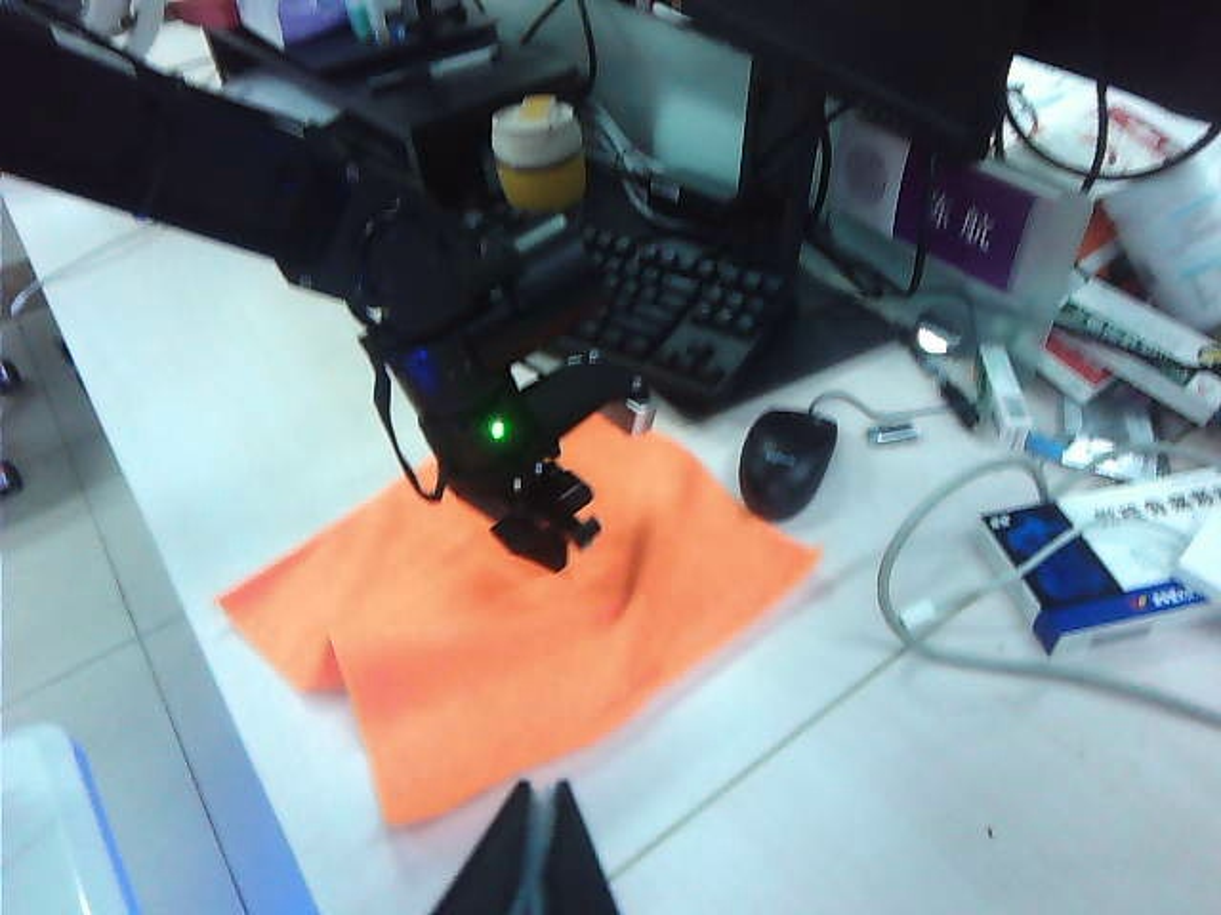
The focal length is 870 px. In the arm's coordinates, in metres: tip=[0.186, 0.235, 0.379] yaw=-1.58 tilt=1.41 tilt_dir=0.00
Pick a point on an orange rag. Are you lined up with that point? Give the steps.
Orange rag: at (481, 662)
Going straight down, the gripper lands: below the image
Gap right in the image: about -0.095 m
Gap up in the image: about 0.263 m
Image right, in the arm's axes = (cos(yaw), sin(yaw)) = (cos(-1.58), sin(-1.58)) = (-0.009, -1.000)
Image up, in the arm's axes = (-sin(yaw), cos(yaw)) = (1.000, -0.009)
Move = gap right * image right + gap up * image up = -0.095 * (-0.009, -1.000) + 0.263 * (1.000, -0.009) = (0.264, 0.093) m
New position = tip + move = (0.186, 0.235) + (0.264, 0.093) = (0.450, 0.328) m
Length of the move = sqrt(0.264^2 + 0.093^2) = 0.280 m
Lined up (within 0.02 m)? 0.280 >= 0.02, so no
